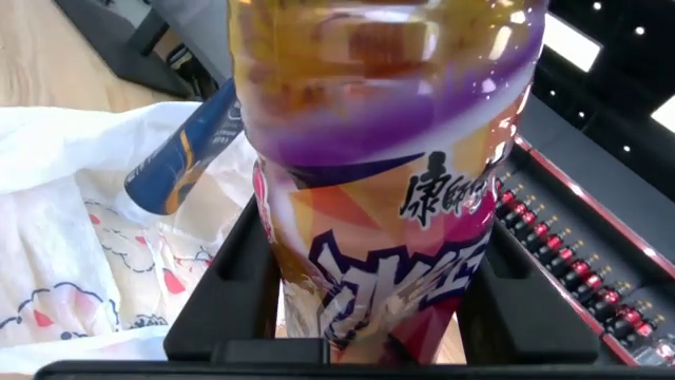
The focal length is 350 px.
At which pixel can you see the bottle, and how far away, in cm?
(385, 170), 6.3 cm

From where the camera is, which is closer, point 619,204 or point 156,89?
point 156,89

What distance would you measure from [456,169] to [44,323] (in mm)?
277

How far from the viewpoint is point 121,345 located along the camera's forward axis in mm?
233

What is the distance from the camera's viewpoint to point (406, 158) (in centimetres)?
6.2

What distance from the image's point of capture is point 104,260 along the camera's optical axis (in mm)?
290

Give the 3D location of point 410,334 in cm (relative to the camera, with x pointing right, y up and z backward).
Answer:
(1.9, -3.7, -8.8)

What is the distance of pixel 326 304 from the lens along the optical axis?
0.084m

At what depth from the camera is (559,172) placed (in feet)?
6.569

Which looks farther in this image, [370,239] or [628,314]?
[628,314]

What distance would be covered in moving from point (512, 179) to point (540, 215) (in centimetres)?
29.3

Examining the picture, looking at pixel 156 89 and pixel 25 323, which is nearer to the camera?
pixel 25 323

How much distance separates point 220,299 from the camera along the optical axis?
7.3cm

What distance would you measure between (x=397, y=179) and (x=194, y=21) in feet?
2.286

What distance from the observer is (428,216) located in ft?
0.227

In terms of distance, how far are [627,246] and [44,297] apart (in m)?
2.254

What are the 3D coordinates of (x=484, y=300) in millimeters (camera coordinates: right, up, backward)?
(34, -26, -78)

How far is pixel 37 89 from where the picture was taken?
1.306ft
